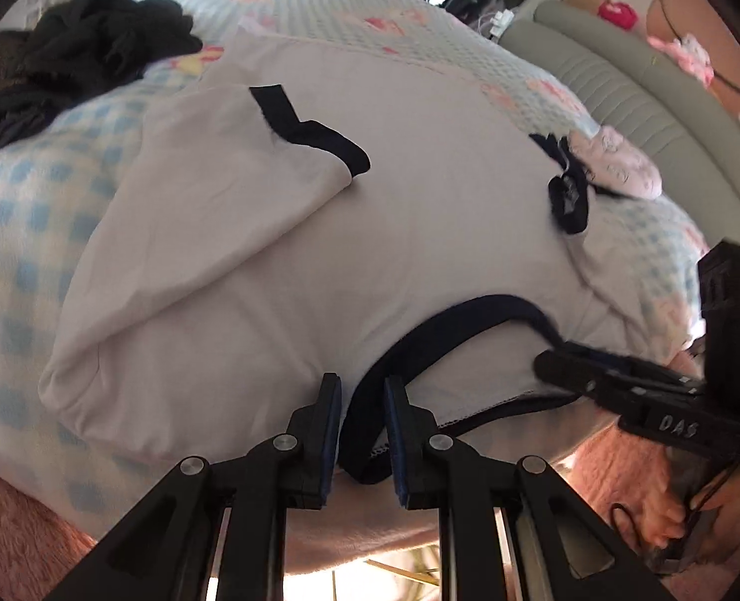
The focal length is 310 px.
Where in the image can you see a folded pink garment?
(616,166)

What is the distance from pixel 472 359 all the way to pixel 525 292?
0.06m

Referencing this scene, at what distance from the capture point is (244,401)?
91 millimetres

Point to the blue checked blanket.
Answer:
(28, 223)

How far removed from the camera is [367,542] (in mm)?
105

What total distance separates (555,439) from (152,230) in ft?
0.78

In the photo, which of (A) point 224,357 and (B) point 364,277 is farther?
(B) point 364,277

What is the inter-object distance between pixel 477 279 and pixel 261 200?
109mm

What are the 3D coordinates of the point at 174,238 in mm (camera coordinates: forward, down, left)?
(94, -23, 71)

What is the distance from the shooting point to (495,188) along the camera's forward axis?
8.08 inches

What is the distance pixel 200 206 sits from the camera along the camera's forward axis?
0.340ft

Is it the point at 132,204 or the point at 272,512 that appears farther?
the point at 132,204

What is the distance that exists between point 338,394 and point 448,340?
5.5 centimetres

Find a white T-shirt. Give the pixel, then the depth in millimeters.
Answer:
[416,214], 155 millimeters

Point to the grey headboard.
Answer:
[640, 99]

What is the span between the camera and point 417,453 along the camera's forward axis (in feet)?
0.25

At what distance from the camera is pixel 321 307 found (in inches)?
4.56

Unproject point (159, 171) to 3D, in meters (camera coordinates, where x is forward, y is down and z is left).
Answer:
(0.104, -0.058, 0.093)

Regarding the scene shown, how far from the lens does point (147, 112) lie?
129mm

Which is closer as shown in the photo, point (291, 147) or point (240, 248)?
point (240, 248)

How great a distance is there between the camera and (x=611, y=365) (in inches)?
4.90
